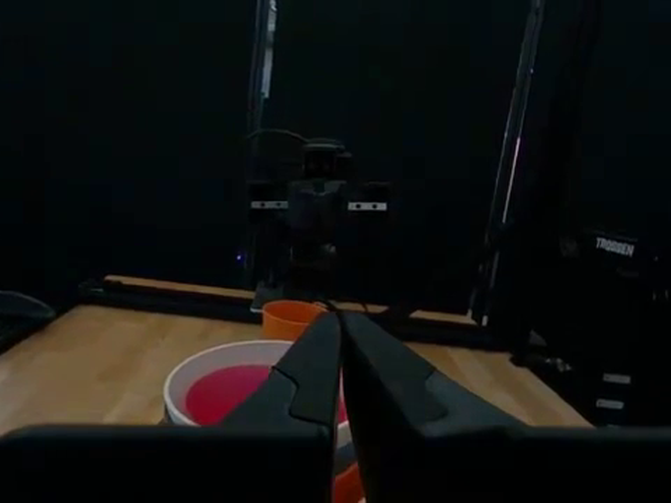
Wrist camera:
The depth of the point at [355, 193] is 0.60 meters.
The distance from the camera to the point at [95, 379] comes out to 0.50 meters.
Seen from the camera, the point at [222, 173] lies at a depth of 1.36 meters.
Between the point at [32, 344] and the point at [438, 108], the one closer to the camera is the point at [32, 344].
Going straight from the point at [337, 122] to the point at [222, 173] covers 0.39 meters.
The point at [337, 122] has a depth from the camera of 1.40 meters.
